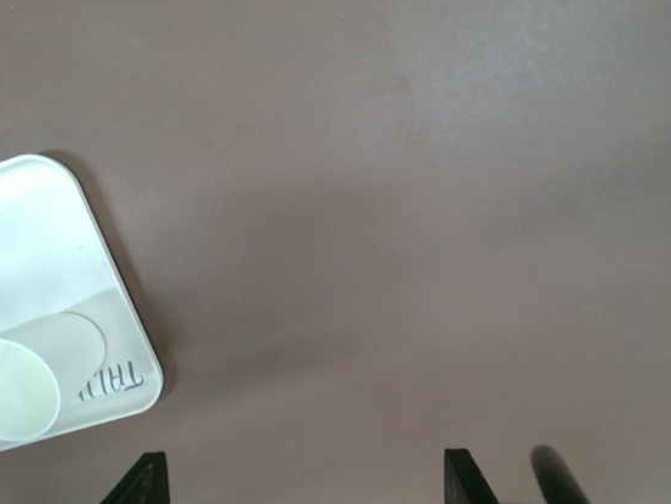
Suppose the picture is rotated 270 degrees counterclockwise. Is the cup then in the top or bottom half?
top
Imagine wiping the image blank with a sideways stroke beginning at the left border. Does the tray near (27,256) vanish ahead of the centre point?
yes
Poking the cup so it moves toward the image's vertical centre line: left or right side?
left
